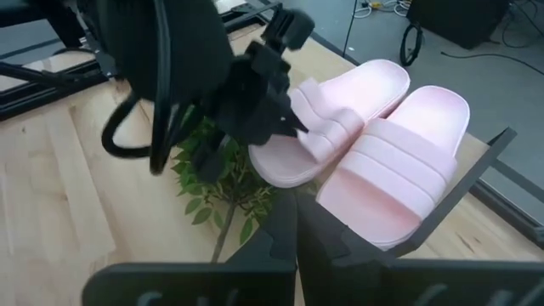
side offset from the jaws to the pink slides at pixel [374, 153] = 9.3 centimeters to the right
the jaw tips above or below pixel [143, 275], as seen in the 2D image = above
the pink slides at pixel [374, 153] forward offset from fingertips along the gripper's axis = 16.0 centimeters
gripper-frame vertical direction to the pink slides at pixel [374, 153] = down
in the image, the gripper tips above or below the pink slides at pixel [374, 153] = below
